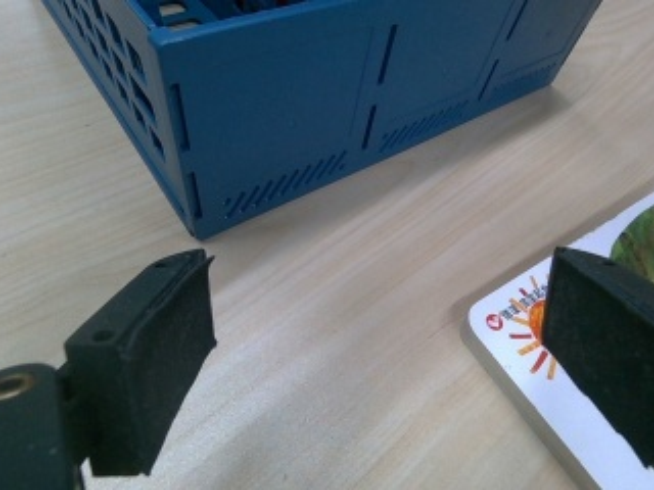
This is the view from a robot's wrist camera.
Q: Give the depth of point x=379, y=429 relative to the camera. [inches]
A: about 6.0 in
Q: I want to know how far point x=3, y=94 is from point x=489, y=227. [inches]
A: about 9.7 in
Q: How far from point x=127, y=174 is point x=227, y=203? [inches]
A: about 2.3 in
